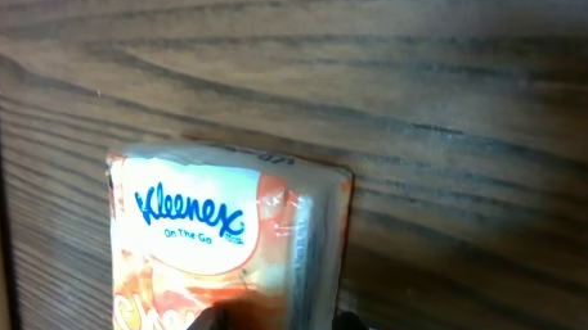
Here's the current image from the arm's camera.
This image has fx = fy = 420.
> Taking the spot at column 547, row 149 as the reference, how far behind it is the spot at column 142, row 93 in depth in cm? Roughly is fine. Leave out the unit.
4
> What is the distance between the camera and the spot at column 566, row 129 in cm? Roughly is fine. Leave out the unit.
8
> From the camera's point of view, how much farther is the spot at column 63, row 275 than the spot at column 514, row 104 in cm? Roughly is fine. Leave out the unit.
8
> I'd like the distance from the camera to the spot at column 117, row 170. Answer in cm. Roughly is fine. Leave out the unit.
10
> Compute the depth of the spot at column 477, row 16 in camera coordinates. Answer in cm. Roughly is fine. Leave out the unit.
8
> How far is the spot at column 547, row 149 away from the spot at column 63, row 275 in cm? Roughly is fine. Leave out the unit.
16
